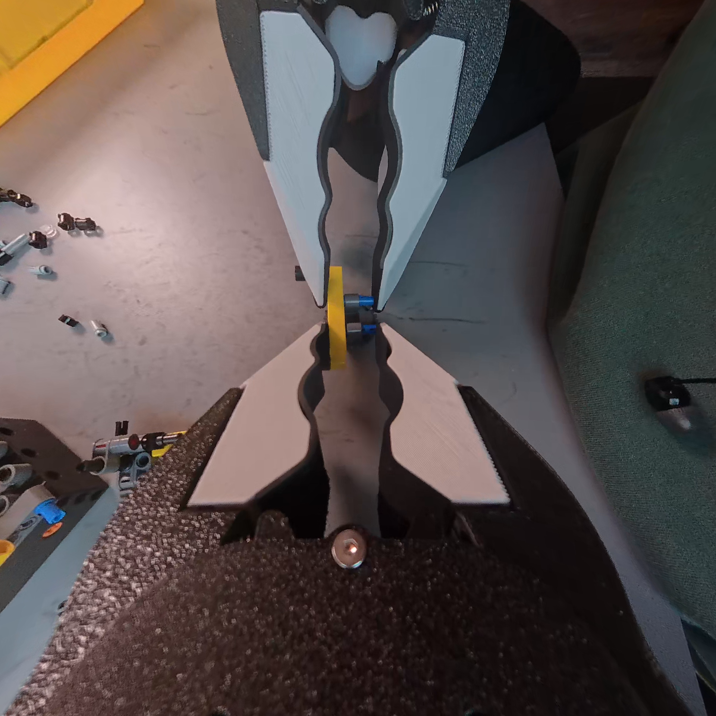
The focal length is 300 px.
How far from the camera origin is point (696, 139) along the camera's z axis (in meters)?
0.113

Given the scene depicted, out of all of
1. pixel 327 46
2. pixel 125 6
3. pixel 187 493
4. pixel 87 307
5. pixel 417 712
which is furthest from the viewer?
pixel 125 6

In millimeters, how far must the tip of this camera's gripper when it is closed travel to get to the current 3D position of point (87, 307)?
161

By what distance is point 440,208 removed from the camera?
7.61 inches

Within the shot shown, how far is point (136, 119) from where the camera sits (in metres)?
0.218

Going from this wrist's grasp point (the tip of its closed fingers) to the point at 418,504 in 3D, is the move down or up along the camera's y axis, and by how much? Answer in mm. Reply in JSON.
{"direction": "down", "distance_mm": 48}

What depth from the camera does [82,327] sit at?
6.79 inches

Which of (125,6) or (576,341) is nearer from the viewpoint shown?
(576,341)

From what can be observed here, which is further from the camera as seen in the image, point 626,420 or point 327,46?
point 626,420

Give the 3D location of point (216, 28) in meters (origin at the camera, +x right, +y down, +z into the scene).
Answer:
(-0.115, -0.268, 0.244)

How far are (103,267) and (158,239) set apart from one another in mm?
36

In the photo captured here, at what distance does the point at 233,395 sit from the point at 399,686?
2.94 inches

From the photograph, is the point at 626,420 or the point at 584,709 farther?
the point at 626,420

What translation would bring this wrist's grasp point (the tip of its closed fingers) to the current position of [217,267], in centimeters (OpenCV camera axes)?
(-8.6, -4.1, 3.1)

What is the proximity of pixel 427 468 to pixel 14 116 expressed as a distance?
36.6 cm

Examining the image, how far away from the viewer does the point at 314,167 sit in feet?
0.382

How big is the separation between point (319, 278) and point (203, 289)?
0.277 feet

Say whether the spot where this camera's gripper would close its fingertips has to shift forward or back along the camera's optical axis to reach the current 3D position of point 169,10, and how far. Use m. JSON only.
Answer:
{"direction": "forward", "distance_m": 0.098}

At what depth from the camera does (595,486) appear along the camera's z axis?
0.478ft

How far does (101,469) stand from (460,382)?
172mm

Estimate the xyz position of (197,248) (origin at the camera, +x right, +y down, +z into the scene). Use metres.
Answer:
(-0.100, -0.068, 0.187)

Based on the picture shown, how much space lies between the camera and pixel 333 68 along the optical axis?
0.103 metres

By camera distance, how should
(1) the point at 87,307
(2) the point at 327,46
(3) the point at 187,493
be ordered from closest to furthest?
(3) the point at 187,493
(2) the point at 327,46
(1) the point at 87,307

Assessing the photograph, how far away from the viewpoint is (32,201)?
0.198m

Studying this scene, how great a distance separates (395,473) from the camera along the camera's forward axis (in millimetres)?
71

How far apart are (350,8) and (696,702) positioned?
0.299 m

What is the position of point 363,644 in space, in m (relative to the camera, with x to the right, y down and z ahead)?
(0.001, 0.040, 0.042)
